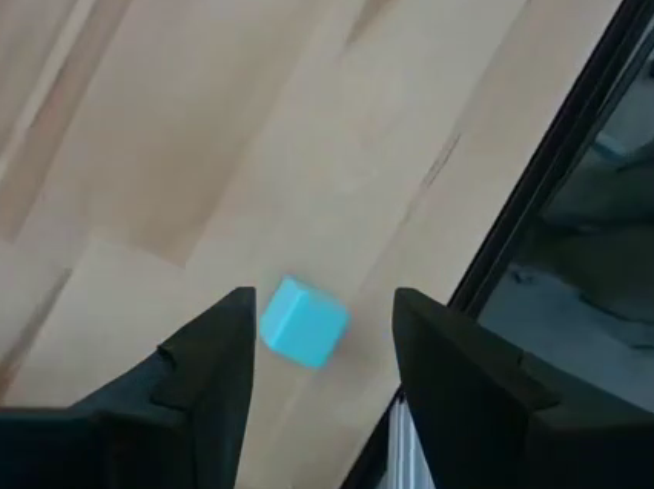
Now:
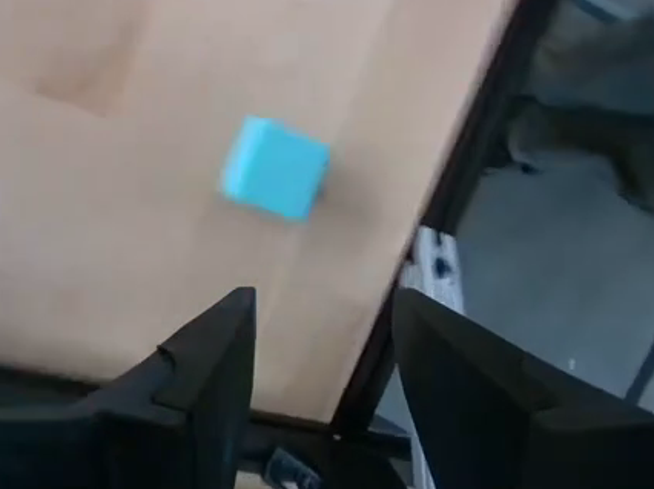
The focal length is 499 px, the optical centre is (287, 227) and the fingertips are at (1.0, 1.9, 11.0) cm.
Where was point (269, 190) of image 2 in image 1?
[297, 341]
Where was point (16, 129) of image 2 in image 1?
[111, 269]
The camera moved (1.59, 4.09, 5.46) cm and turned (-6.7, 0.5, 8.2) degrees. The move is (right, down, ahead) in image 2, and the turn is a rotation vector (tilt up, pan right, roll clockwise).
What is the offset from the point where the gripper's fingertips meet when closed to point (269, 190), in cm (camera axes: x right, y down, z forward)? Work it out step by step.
Same point in image 1: (297, 341)
Lens distortion: small
With the camera's turn undone = (297, 341) rotated by (6.7, -0.5, -8.2) degrees = (304, 279)
Disparity in y = 279 - 190 = 89 px
Pixels from centre = 279 - 227 = 52 px
Depth = (focal length * move down - pixels from centre * move ahead) / disparity = (499 * 4.09 - 52 * 5.46) / 89 = (2040.91 - 283.92) / 89 = 1756.99 / 89 = 19.7 cm
Right of the camera = (x - centre x) * depth / focal length = (269 - 287) * 19.7 / 499 = -0.7 cm
Down from the camera = (y - centre y) * depth / focal length = (190 - 227) * 19.7 / 499 = -1.5 cm
From the fingertips = (right, down, depth) - fingertips = (-0.7, -1.5, 19.7) - (1.0, 1.9, 11.0) = (-1.7, -3.4, 8.7) cm
Would closing now pinch that exact spot? no
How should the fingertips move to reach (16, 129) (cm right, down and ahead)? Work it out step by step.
Same point in image 1: (111, 269)
Lens distortion: small
With the camera's turn undone = (111, 269) rotated by (6.7, -0.5, -8.2) degrees = (111, 236)
Disparity in y = 236 - 129 = 107 px
Pixels from centre = 236 - 227 = 9 px
Depth = (focal length * move down - pixels from centre * move ahead) / disparity = (499 * 4.09 - 9 * 5.46) / 107 = (2040.91 - 49.14) / 107 = 1991.77 / 107 = 18.6 cm
Right of the camera = (x - centre x) * depth / focal length = (16 - 287) * 18.6 / 499 = -10.1 cm
Down from the camera = (y - centre y) * depth / focal length = (129 - 227) * 18.6 / 499 = -3.7 cm
From the fingertips = (right, down, depth) - fingertips = (-10.1, -3.7, 18.6) - (1.0, 1.9, 11.0) = (-11.1, -5.6, 7.6) cm
Would closing now pinch that exact spot? no
